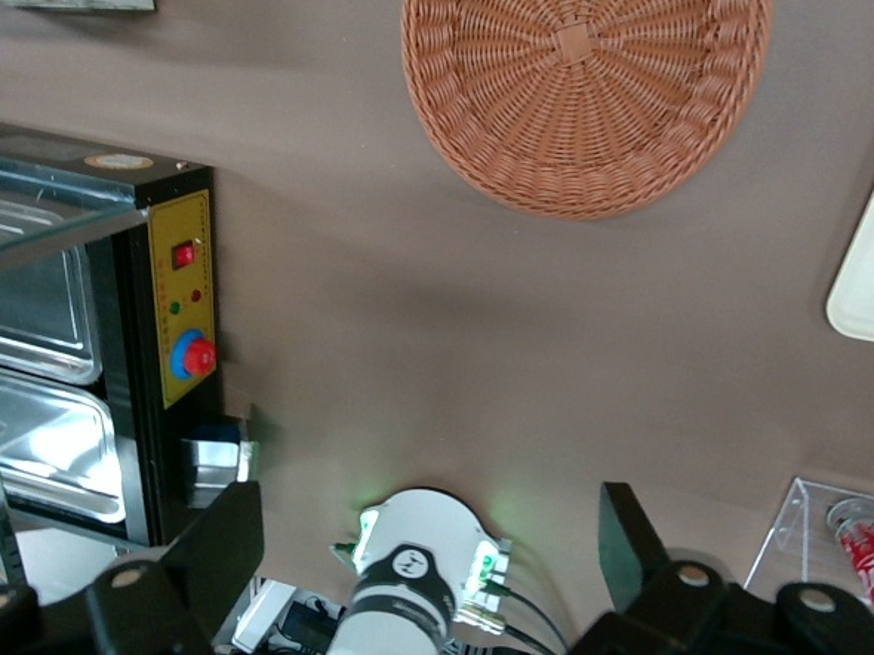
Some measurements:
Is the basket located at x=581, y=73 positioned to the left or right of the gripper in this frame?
right
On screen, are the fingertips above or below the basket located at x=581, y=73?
below
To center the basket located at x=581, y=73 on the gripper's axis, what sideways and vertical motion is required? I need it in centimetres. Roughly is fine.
right by 11 centimetres, up by 20 centimetres
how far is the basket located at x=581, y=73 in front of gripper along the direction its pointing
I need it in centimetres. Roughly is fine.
39 centimetres
